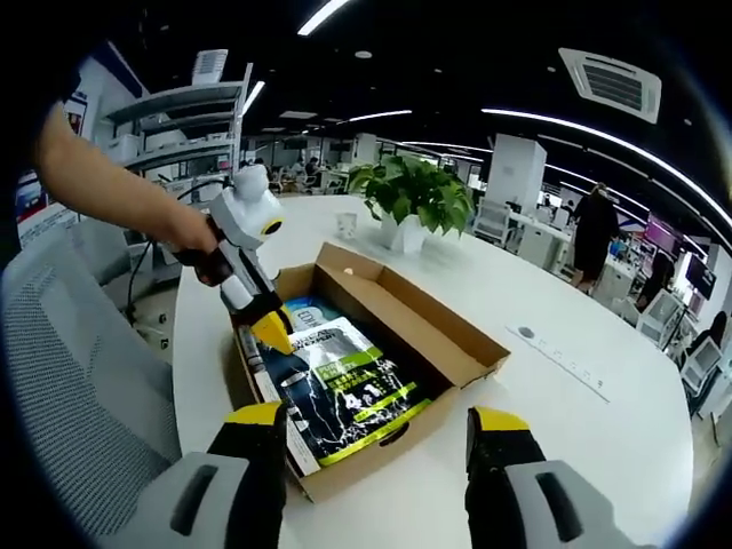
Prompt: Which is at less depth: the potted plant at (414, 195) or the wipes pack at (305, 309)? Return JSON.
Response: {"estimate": "wipes pack"}

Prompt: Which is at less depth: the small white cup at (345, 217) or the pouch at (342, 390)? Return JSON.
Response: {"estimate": "pouch"}

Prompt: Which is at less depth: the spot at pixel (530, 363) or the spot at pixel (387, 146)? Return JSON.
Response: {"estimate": "spot at pixel (530, 363)"}

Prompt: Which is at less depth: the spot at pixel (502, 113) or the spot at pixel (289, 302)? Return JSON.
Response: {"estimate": "spot at pixel (289, 302)"}

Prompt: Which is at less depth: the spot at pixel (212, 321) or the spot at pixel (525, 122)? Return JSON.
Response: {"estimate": "spot at pixel (212, 321)"}

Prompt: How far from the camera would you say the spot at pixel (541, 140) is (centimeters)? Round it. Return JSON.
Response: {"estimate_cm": 360}

